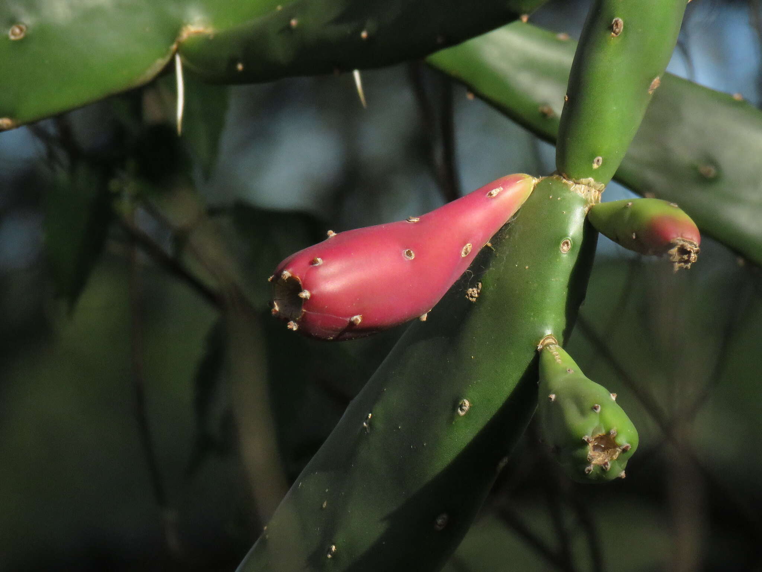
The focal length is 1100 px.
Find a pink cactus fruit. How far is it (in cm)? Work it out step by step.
Pixel: (389, 265)
Edges: (282, 318), (533, 187)
Apparent span = √((533 - 282)² + (318 - 187)²) = 283 px
Physical span ≈ 5.6 cm
Depth = focal length × physical span / apparent span = 1100 × 5.6 / 283 = 21.8 cm
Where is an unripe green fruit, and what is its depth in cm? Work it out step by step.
Pixel: (581, 420)
Edges: (542, 342), (613, 478)
Apparent span = √((613 - 542)² + (478 - 342)²) = 153 px
Physical span ≈ 2.9 cm
Depth = focal length × physical span / apparent span = 1100 × 2.9 / 153 = 20.8 cm
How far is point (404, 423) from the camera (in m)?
0.28
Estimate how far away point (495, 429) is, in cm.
26.3
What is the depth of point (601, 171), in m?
0.26
